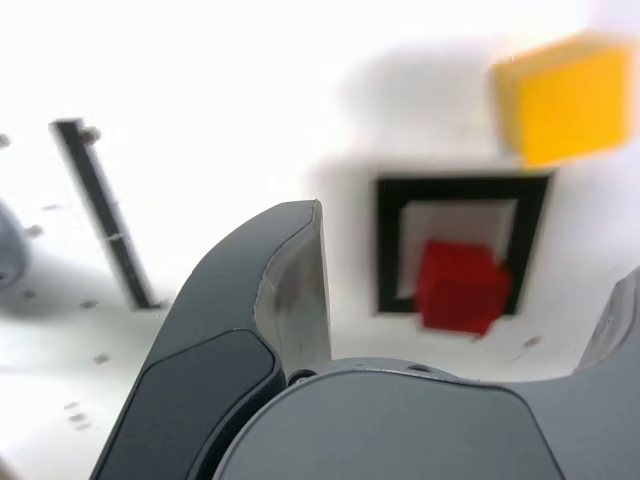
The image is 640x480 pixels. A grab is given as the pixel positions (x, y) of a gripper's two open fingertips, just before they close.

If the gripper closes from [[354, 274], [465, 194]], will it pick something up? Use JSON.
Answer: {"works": false, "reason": "misses"}

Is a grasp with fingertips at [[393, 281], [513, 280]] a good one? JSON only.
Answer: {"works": true}

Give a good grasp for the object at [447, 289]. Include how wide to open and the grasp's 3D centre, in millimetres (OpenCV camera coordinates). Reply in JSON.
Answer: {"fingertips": [[406, 312], [511, 234]], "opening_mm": 83, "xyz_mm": [86, 22, 242]}

